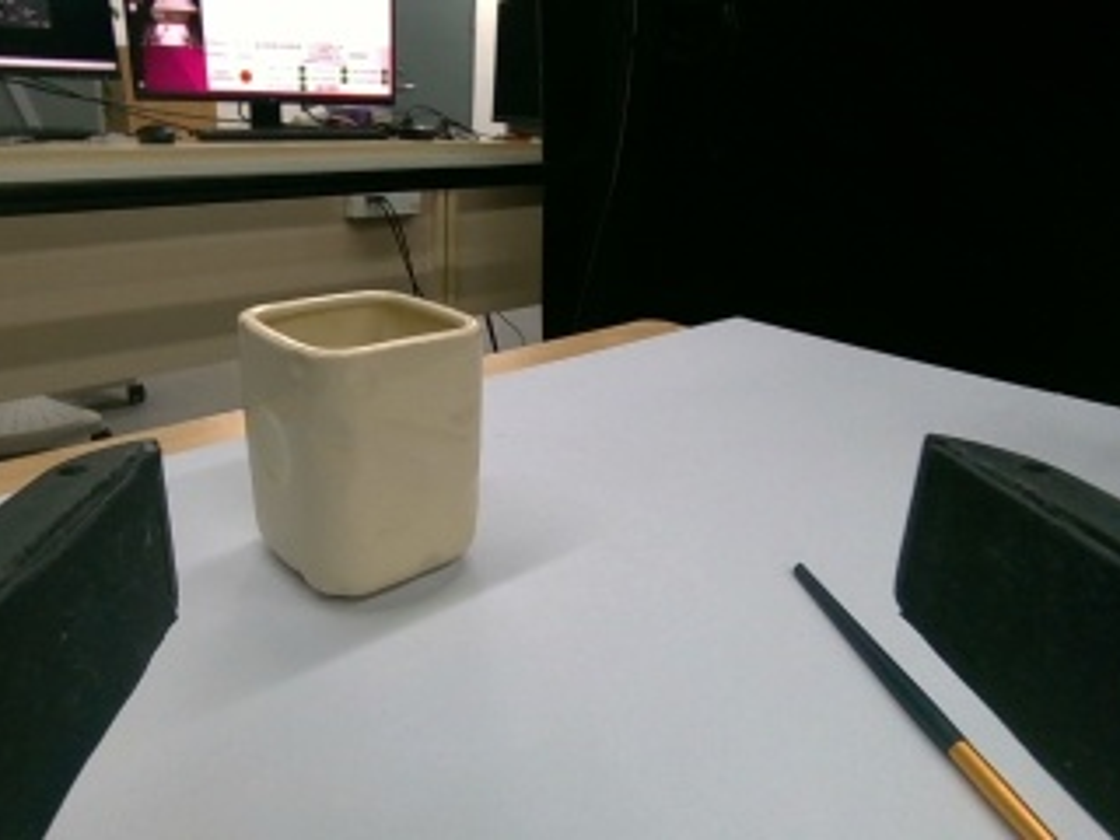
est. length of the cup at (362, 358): 0.13 meters
